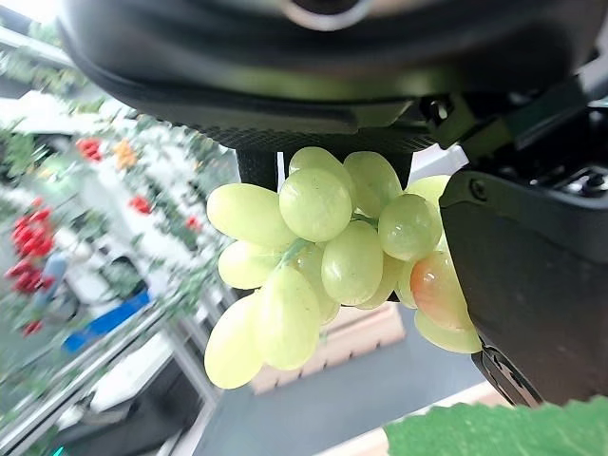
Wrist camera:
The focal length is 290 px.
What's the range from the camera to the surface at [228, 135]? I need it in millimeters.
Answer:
Its depth is about 88 millimeters.
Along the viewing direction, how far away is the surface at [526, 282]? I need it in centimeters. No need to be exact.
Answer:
Roughly 6 centimeters.
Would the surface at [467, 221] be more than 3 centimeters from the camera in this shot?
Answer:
Yes
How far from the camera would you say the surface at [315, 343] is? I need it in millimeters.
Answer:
I'd estimate 96 millimeters.
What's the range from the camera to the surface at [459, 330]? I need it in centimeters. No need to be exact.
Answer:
Somewhere near 9 centimeters.
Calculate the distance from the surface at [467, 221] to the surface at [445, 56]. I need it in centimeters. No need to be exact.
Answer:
Close to 4 centimeters.
